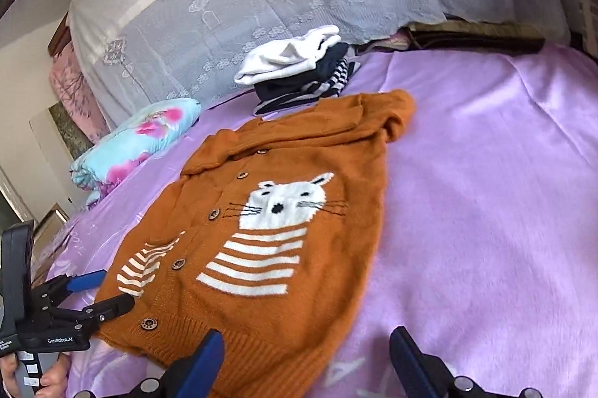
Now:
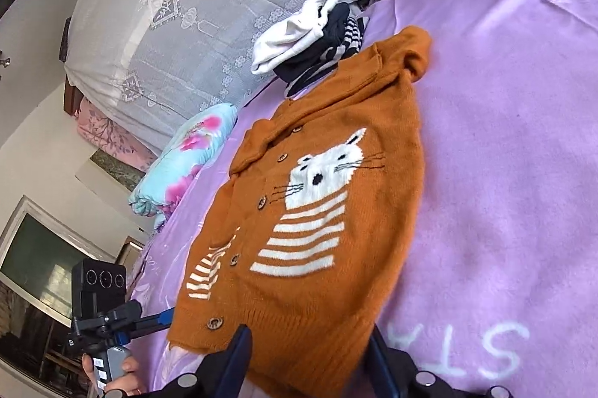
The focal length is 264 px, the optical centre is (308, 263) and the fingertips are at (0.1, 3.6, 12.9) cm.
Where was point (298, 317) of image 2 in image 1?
[244, 336]
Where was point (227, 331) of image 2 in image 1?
[164, 335]
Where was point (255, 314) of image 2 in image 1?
[197, 325]
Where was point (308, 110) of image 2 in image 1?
[279, 137]
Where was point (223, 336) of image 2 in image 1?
[159, 339]
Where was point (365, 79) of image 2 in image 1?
[343, 126]
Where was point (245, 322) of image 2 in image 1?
[187, 330]
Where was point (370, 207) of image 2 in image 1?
[326, 249]
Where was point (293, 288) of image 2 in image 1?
[241, 307]
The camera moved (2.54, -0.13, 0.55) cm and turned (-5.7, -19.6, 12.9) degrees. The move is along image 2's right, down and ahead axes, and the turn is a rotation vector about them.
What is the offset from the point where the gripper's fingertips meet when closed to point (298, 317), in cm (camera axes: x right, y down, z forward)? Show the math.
Same point in image 1: (244, 336)
Lens distortion: small
With the camera's turn undone = (244, 336) rotated by (5.7, 19.6, -12.9) degrees = (350, 310)
Disparity in x = 350 - 298 = 52 px
Pixels from centre = 350 - 308 = 42 px
Depth = (focal length × move right - pixels from centre × move ahead) / disparity = (264 × 2.54 - 42 × 0.55) / 52 = (670.56 - 23.1) / 52 = 647.46 / 52 = 12.5 cm
Right of the camera = (x - centre x) × depth / focal length = (298 - 308) × 12.5 / 264 = -0.5 cm
Down from the camera = (y - centre y) × depth / focal length = (317 - 263) × 12.5 / 264 = 2.6 cm
Offset = (right, down, depth) - fingertips = (-0.5, 2.6, 12.5) - (0.1, 3.6, 12.9) = (-0.6, -1.0, -0.4) cm
If I closed now, would that point be between the fingertips? maybe
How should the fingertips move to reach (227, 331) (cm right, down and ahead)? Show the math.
Same point in image 1: (164, 335)
Lens distortion: too large to triangulate
Depth by eye ≈ 17.0 cm
Right of the camera ≈ -5.5 cm
Down from the camera ≈ 4.6 cm
Offset = (right, down, depth) - fingertips = (-5.5, 4.6, 17.0) - (0.1, 3.6, 12.9) = (-5.6, 1.0, 4.1) cm
If I closed now, would that point be between the fingertips? no
